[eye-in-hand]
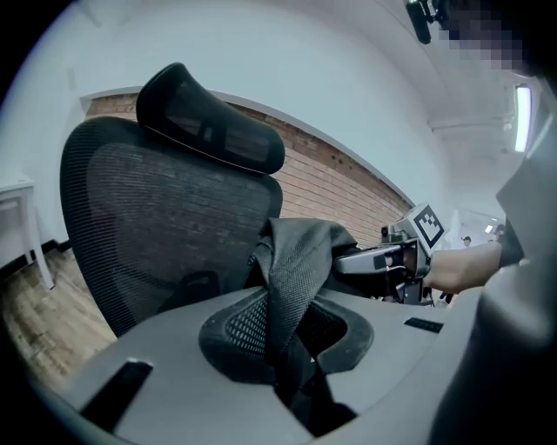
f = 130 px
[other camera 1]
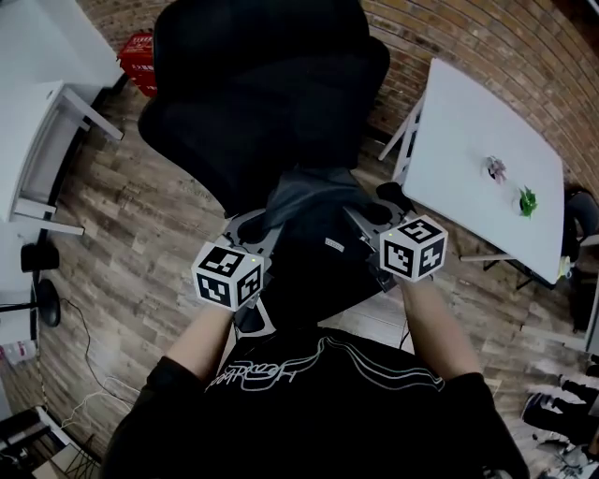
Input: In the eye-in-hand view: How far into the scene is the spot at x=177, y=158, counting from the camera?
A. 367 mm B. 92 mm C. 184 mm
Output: C.
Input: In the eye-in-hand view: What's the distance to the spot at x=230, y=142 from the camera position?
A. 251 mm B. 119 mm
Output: A.
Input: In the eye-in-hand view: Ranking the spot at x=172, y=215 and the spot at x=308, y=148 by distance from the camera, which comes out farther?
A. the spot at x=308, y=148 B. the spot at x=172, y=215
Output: A.
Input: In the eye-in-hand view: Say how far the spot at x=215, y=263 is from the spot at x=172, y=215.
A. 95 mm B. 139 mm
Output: B.
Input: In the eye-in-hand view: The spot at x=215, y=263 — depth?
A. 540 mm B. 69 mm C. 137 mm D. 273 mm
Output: D.
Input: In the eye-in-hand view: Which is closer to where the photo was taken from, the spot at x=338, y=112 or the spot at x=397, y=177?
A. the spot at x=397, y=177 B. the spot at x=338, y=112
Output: B.
